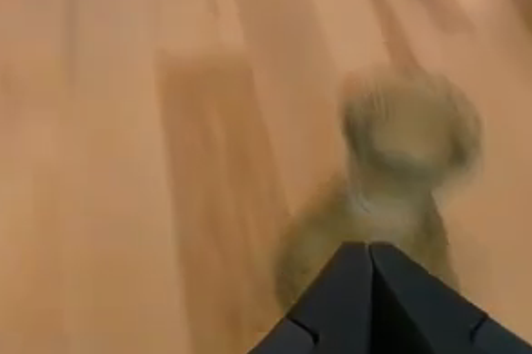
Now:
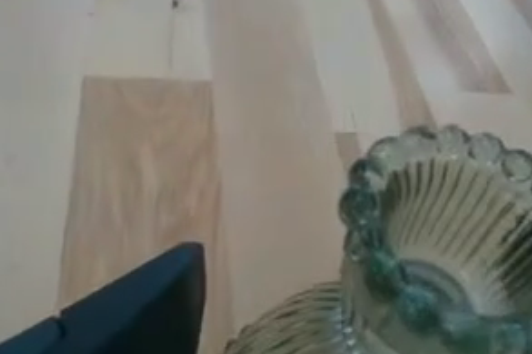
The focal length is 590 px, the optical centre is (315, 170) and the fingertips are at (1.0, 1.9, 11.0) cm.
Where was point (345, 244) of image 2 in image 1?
[351, 147]
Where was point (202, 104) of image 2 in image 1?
[244, 69]
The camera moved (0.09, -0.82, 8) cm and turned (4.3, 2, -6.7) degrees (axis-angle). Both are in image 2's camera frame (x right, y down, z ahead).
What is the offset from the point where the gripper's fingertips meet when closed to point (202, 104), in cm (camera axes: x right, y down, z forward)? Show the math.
In image 1: (244, 69)
Lens distortion: small
Without the rotation = (244, 69) rotated by (-4.3, -2, 6.7) degrees = (234, 105)
Shift in x = 234 - 202 = 32 px
Pixels from centre = 234 - 315 = -81 px
Depth = (focal length * move right - pixels from centre * move ahead) / shift = (590 * 0.09 - (-81) * 8) / 32 = (53.1 - (-648)) / 32 = 701.1 / 32 = 21.9 cm
Right of the camera = (x - centre x) * depth / focal length = (202 - 315) * 21.9 / 590 = -4.2 cm
Down from the camera = (y - centre y) * depth / focal length = (104 - 170) * 21.9 / 590 = -2.4 cm
From the fingertips = (right, down, depth) - fingertips = (-4.2, -2.4, 21.9) - (1.0, 1.9, 11.0) = (-5.2, -4.3, 10.9) cm
Between the fingers? no
